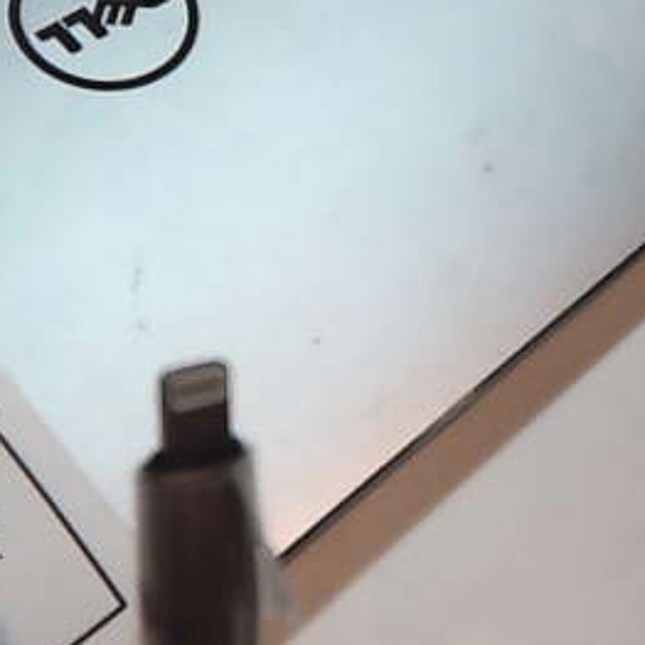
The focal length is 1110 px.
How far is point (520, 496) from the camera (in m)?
0.23
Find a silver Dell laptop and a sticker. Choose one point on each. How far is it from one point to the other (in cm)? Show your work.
Silver Dell laptop: at (276, 25), depth ≈ 24.8 cm
Sticker: at (107, 18), depth ≈ 24.3 cm
Difference in the image plane ≈ 3.7 cm
Depth difference = 24.8 - 24.3 = 0.5 cm
Distance = √(difference in the image plane² + depth difference²) = √(3.7² + 0.5²) = 3.7 cm
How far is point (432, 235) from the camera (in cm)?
22.9
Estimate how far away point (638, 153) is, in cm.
24.6
